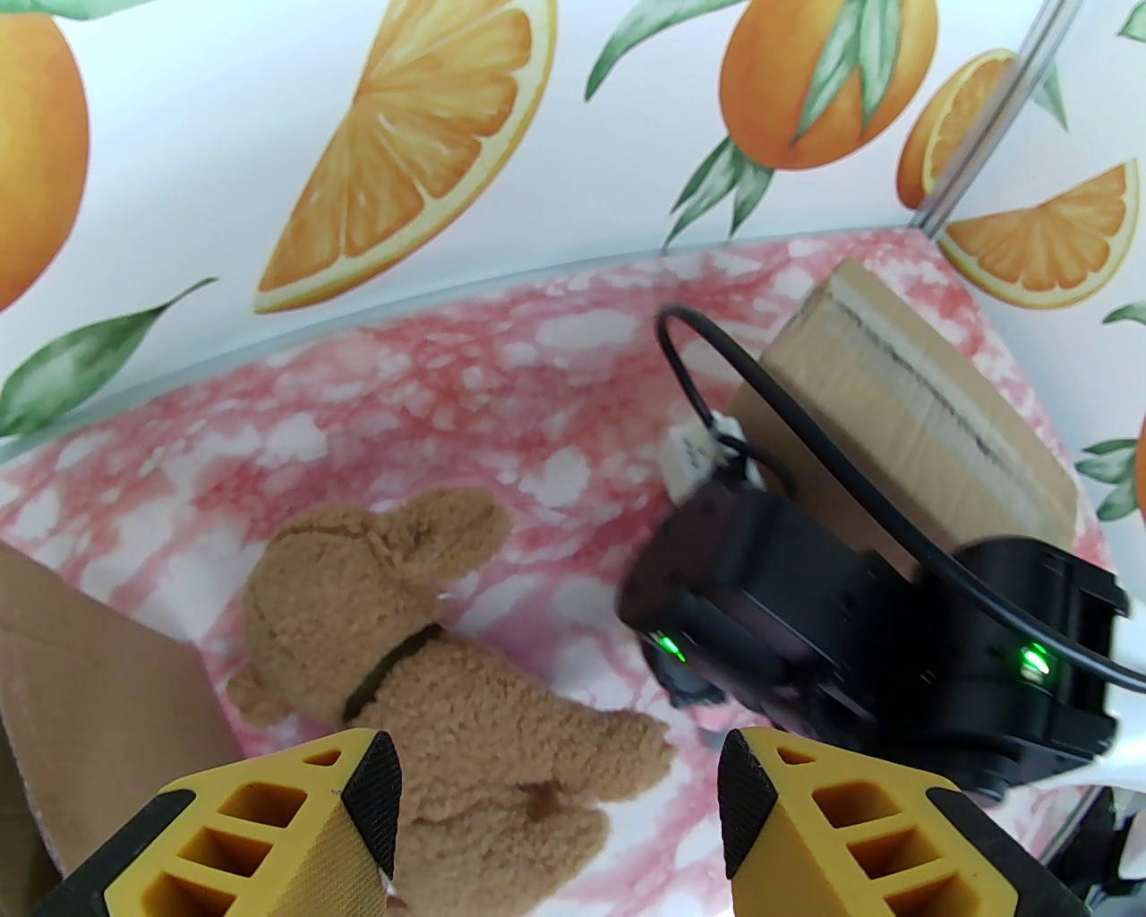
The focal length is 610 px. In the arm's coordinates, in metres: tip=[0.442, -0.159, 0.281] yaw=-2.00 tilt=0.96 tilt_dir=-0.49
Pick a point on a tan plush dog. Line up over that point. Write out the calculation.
Tan plush dog: at (448, 681)
Spot straight below the gripper: (490, 748)
Error right in the image: about -0.018 m
Error up in the image: about 0.029 m
Image right, in the arm's axes = (cos(yaw), sin(yaw)) = (cos(-2.00), sin(-2.00)) = (-0.416, -0.909)
Image up, in the arm's axes = (-sin(yaw), cos(yaw)) = (0.909, -0.416)
Move = error right * image right + error up * image up = -0.018 * (-0.416, -0.909) + 0.029 * (0.909, -0.416) = (0.034, 0.004) m
Goal = tip + move = (0.442, -0.159) + (0.034, 0.004) = (0.476, -0.155) m
Length of the move = sqrt(0.034^2 + 0.004^2) = 0.034 m
Lined up before moving (within 0.02 m)? 0.034 >= 0.02, so no
